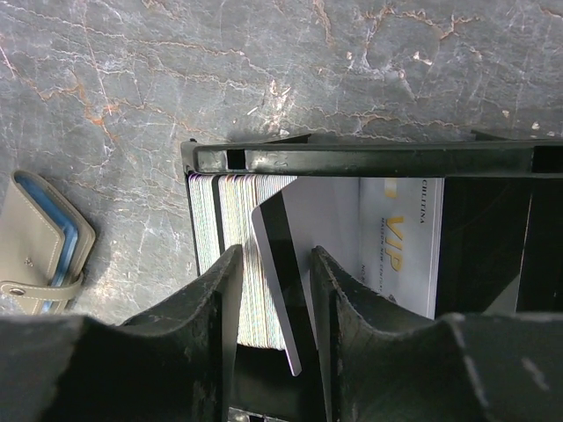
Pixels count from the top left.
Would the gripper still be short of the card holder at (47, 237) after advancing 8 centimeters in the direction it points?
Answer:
no
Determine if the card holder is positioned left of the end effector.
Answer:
yes
